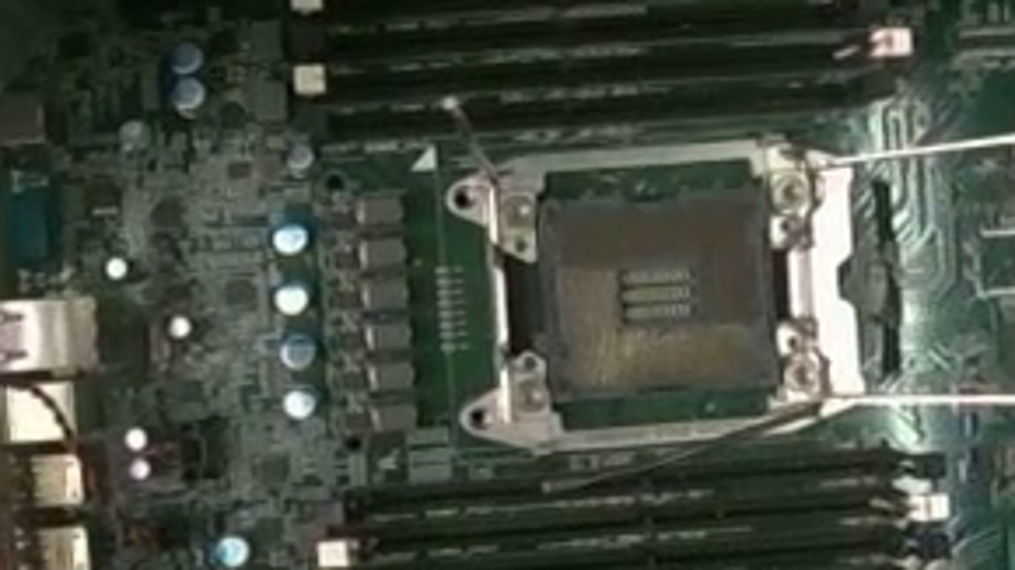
1. I'm curious how wide the processor chip at (659, 285) is. Give it in mm. Return JSON.
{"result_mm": 58}
2. What's the camera's distance to the processor chip at (659, 285)? Give it in mm. Return JSON.
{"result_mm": 352}
